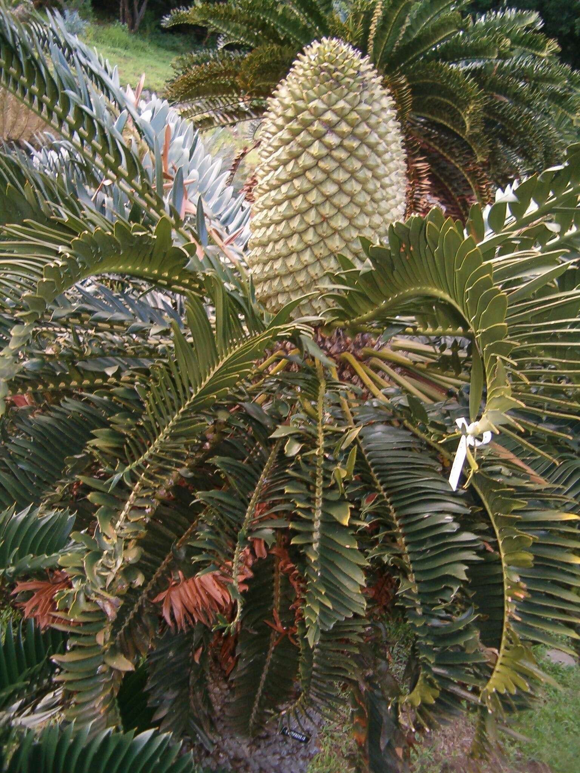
Q1. Please identify which of the white ribbon tie and the spot at pixel (x=386, y=288) is nearest the camera.
A1. the white ribbon tie

Q2. Please identify which of the spot at pixel (x=469, y=271) and the spot at pixel (x=364, y=277) is nearest the camera.
A2. the spot at pixel (x=469, y=271)

Q3. Looking at this photo, what's the depth of the spot at pixel (x=445, y=652)?
A3. 4.5 feet

Q4. How far would I have to move to get from the white ribbon tie seen at (x=463, y=448) to the spot at pixel (x=386, y=288) in a straight line?
A4. 1.3 feet

